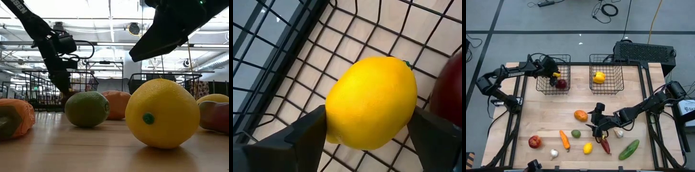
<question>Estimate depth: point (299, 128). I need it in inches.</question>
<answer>2.8</answer>
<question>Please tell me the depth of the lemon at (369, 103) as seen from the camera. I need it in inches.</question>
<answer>3.1</answer>
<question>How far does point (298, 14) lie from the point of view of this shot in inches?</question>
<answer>6.9</answer>
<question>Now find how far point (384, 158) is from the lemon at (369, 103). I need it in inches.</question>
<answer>4.0</answer>
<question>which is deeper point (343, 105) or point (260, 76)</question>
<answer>point (260, 76)</answer>
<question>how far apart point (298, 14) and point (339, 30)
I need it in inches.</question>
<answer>1.9</answer>
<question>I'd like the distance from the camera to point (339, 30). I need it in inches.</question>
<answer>7.2</answer>
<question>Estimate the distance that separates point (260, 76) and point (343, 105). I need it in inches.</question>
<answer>5.7</answer>
